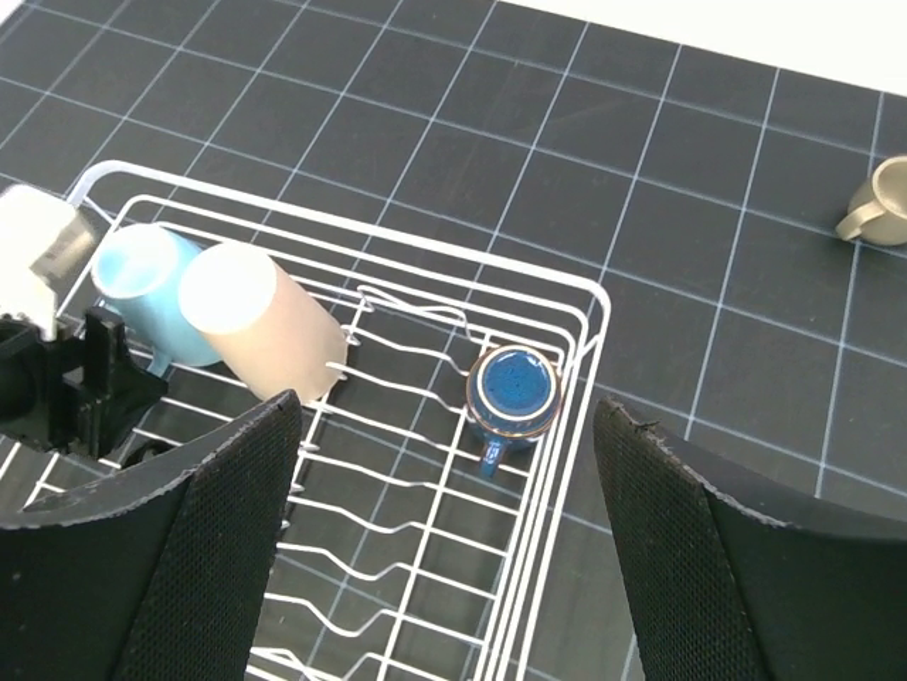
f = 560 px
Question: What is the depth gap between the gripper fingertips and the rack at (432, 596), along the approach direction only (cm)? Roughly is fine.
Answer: 3

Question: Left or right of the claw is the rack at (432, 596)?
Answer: left

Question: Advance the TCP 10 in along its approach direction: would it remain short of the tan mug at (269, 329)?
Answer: no

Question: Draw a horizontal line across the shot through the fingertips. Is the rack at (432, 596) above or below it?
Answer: below

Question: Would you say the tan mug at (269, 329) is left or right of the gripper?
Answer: left

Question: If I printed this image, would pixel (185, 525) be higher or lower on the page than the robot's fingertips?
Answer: lower

